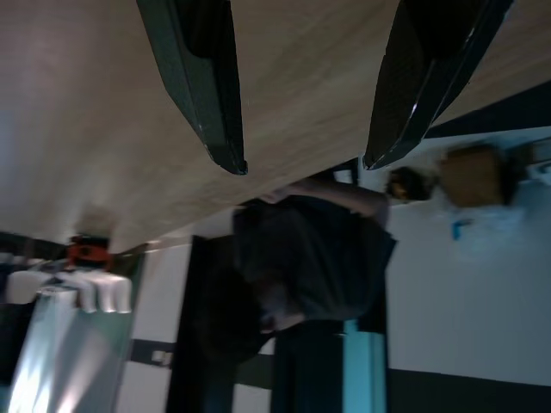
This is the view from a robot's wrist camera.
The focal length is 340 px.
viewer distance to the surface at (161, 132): 36 cm.
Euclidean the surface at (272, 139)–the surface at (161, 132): 12 cm.
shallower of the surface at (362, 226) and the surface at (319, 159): The surface at (319, 159).
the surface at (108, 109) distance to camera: 33 cm.
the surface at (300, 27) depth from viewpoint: 22 cm.
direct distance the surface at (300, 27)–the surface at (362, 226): 71 cm.
